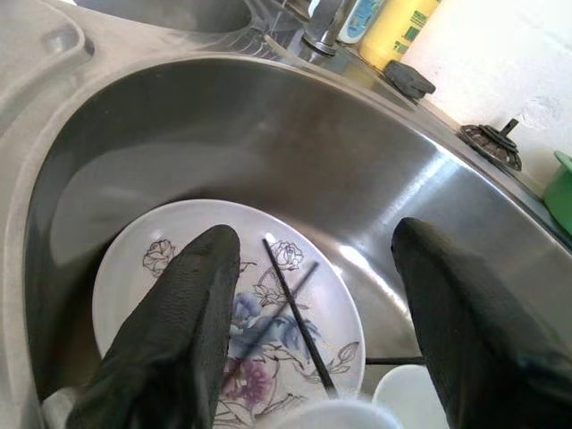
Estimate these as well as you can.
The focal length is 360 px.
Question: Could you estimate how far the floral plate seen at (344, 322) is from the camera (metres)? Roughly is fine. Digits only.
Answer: 0.29

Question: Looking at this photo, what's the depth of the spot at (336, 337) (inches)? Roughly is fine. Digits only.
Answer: 11

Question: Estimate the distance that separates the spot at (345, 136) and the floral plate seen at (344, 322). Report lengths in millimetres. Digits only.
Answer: 160

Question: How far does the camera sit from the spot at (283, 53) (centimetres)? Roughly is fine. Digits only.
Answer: 29

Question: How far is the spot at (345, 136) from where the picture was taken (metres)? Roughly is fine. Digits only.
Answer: 0.32

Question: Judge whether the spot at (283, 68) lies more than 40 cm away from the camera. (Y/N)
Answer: N.

